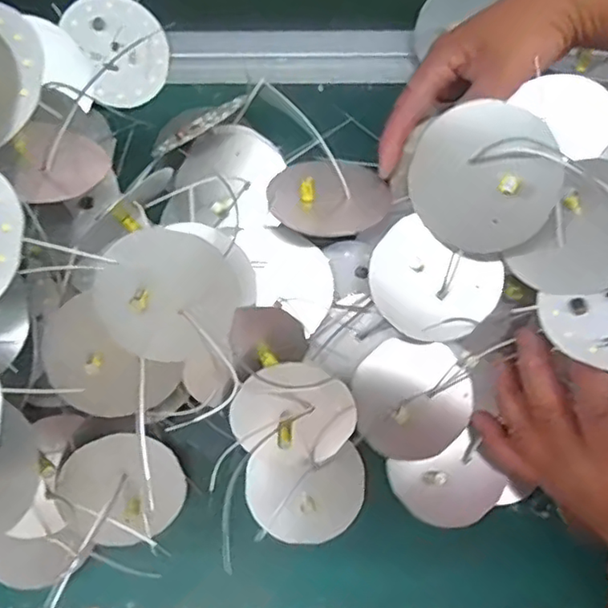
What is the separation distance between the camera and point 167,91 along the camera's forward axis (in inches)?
17.32

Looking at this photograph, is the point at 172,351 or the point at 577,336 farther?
the point at 172,351

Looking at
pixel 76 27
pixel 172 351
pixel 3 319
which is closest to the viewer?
pixel 3 319

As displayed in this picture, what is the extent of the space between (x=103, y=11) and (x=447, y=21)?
0.245 m

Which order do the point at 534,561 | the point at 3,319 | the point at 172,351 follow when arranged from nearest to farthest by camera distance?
the point at 3,319 → the point at 172,351 → the point at 534,561

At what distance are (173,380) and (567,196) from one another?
0.237 metres

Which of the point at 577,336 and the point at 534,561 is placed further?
the point at 534,561

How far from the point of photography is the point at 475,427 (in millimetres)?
369

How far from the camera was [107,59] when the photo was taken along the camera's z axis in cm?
42.0

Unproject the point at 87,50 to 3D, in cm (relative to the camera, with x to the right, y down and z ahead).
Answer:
(-15.2, -17.8, 41.3)

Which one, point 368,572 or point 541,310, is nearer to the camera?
point 541,310

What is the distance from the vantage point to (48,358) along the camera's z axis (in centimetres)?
31.9

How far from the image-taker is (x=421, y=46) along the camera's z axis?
0.430m

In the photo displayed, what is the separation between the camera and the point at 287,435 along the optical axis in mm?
360

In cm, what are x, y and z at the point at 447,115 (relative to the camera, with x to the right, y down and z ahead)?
(7.4, -9.7, 30.4)

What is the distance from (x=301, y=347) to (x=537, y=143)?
174 mm

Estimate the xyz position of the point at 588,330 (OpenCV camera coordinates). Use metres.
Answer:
(0.141, 0.013, 0.293)

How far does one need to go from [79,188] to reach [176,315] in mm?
98

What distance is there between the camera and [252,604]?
0.372 m

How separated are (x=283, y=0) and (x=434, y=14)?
11.8cm

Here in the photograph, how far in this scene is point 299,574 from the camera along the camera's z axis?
1.227 ft

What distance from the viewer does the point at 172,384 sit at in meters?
0.343
